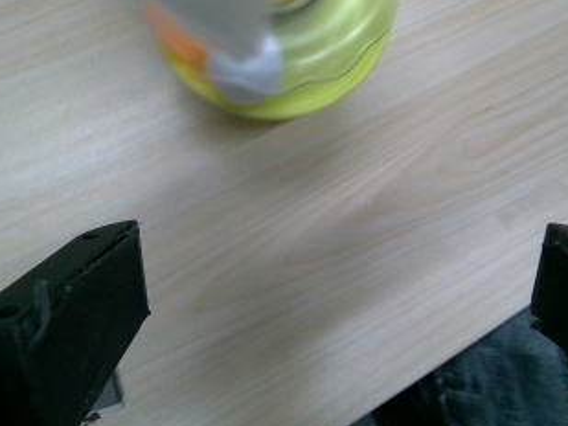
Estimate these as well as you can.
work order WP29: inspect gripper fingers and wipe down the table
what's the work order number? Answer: WP29
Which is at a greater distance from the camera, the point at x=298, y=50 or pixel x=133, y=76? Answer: pixel x=133, y=76
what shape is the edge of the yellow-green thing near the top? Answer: its edge is rounded, curving like part of a circle.
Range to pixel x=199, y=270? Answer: 162mm
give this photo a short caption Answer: gripper over a wood-look tabletop
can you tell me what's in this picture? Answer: a close view of a light wood-grain surface with a shiny yellow-green rounded object at the top, black gripper fingers at the left and right edges, and some dark fabric in the bottom right corner.
